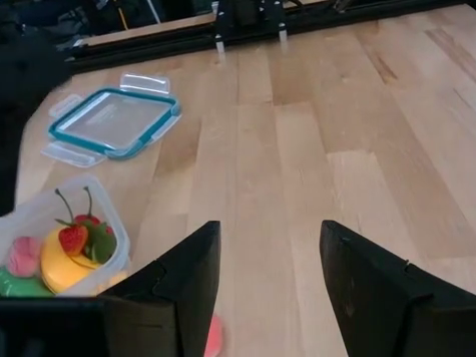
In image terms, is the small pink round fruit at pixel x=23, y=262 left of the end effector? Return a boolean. True
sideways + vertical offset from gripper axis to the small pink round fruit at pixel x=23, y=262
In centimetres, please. You'd move 18.1 centimetres left and 8.9 centimetres down.
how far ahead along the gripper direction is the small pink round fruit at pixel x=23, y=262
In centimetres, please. 11.5 centimetres ahead.
